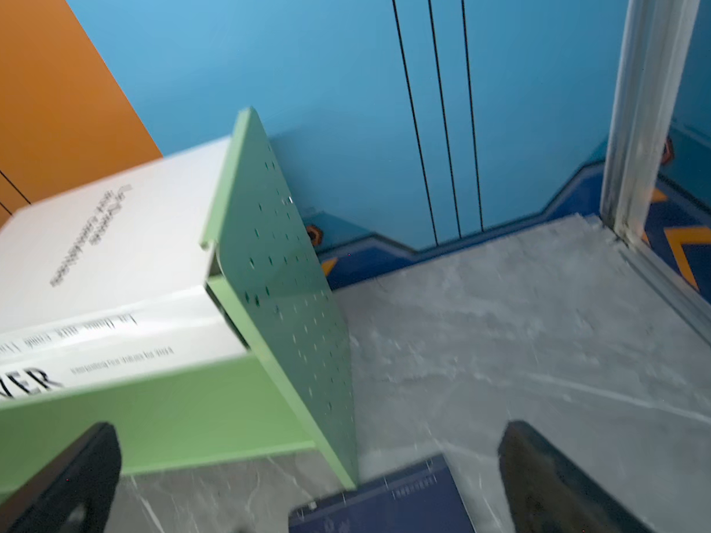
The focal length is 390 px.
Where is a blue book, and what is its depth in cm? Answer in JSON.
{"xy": [392, 529], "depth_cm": 39.3}
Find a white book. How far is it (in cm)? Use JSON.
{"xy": [51, 372], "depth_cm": 28.7}
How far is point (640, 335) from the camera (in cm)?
45.2
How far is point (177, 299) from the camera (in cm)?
23.7
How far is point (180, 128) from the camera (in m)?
0.491
